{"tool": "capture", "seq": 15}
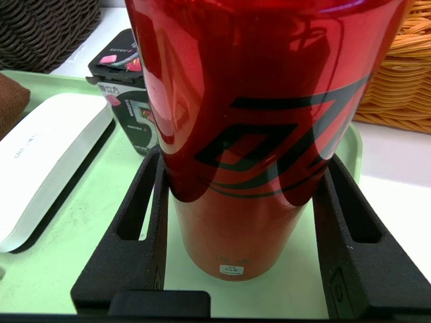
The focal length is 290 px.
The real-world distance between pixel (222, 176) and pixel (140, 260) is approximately 3.4 cm.
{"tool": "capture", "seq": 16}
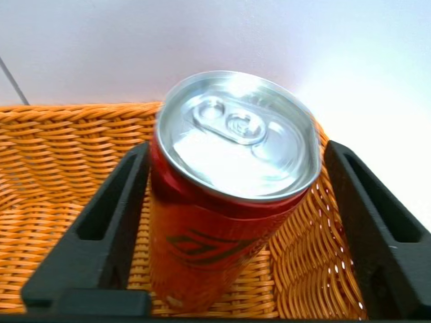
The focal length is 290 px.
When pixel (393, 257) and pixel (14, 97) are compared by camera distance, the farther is pixel (14, 97).
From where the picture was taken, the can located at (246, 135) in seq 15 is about 7.4 cm away.
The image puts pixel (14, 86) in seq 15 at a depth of 24.0 cm.
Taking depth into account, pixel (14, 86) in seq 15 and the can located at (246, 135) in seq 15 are 24.8 cm apart.
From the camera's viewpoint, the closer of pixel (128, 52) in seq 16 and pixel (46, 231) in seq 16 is pixel (128, 52) in seq 16.
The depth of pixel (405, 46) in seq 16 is 20.2 cm.
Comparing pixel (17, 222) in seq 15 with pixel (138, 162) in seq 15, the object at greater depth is pixel (138, 162) in seq 15.
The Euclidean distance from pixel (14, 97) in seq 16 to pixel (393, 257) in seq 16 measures 24.5 cm.
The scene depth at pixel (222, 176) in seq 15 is 8.9 cm.
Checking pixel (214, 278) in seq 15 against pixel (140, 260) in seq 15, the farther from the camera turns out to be pixel (214, 278) in seq 15.
